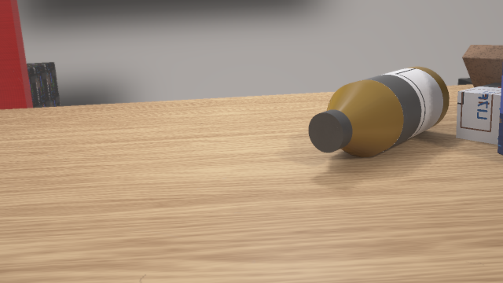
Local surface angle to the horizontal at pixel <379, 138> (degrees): 68
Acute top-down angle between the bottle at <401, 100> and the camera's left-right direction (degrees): 50
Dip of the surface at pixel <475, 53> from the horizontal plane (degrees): 37
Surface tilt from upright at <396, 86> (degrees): 54
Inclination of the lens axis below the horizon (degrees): 14
